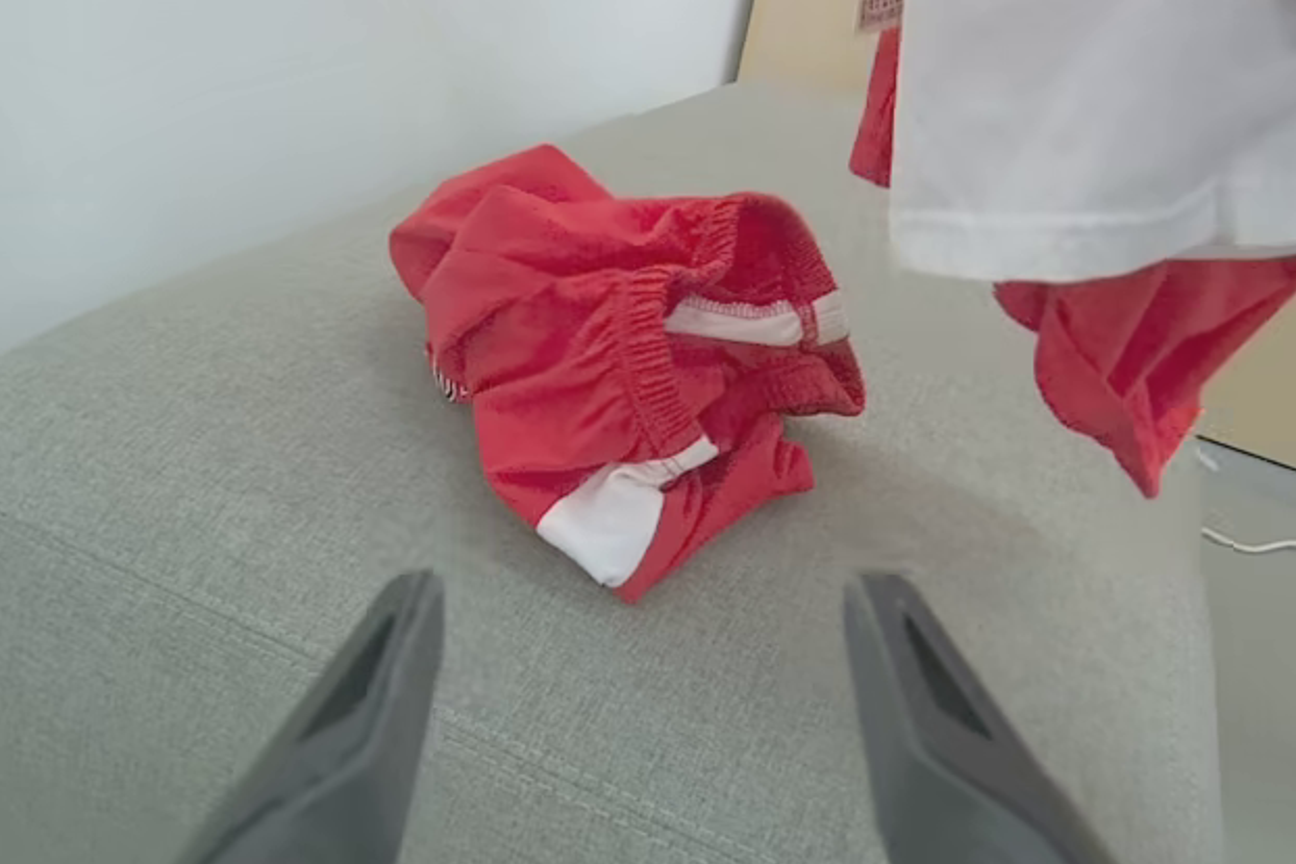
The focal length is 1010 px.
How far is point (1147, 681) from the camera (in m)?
0.380
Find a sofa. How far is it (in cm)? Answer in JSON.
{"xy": [238, 463], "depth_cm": 37.0}
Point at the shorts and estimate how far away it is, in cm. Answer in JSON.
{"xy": [613, 338], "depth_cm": 33.7}
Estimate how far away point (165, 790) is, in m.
0.350
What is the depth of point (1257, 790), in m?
0.850
